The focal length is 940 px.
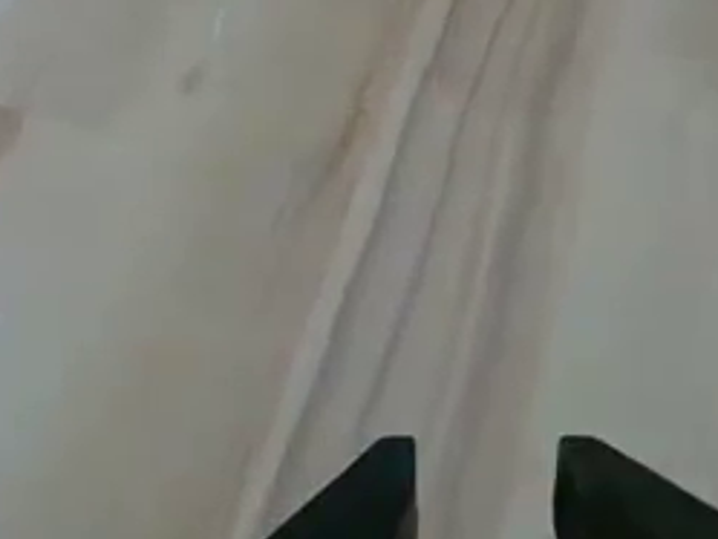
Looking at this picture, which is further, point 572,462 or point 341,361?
point 341,361

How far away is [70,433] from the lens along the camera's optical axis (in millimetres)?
174

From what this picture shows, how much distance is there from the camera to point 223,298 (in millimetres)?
187

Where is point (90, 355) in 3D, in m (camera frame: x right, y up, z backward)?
(-0.051, -0.017, -0.181)

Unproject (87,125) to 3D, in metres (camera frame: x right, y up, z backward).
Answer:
(-0.058, 0.031, -0.206)

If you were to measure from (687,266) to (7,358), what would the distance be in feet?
0.447

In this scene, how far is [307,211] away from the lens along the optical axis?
0.642 ft

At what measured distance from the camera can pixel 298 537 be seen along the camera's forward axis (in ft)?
0.252

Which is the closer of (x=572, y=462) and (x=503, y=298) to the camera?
(x=572, y=462)

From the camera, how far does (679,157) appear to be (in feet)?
0.661

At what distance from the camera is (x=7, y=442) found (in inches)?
6.83

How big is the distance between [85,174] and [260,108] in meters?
0.040

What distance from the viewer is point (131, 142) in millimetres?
203

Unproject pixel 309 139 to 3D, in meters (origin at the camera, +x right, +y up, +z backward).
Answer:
(-0.010, 0.028, -0.204)

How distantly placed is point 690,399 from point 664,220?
0.130 ft

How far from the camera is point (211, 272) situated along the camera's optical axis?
0.622ft

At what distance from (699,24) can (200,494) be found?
0.508ft

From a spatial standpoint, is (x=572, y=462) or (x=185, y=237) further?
(x=185, y=237)

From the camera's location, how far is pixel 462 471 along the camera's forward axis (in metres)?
0.170

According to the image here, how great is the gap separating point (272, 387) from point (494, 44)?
9.6 cm

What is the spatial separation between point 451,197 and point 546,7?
0.058 m
